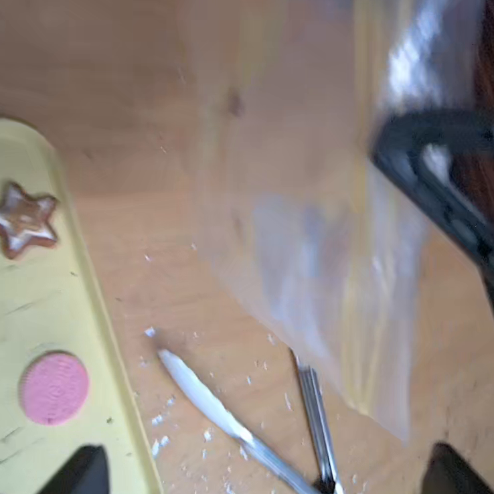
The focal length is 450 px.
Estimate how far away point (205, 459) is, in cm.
35.8
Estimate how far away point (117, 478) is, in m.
0.314
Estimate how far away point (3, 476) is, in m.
0.277
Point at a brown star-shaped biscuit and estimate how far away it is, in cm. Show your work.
Position in the image: (19, 217)
Opposite edges: (4, 191), (45, 246)
Span in pixels = sqrt((45 - 4)^2 + (246 - 191)^2) = 69 px
Actual span: about 4.7 cm
Distance from the camera = focal length * actual span / span in pixels = 450 * 4.7 / 69 = 30.7 cm
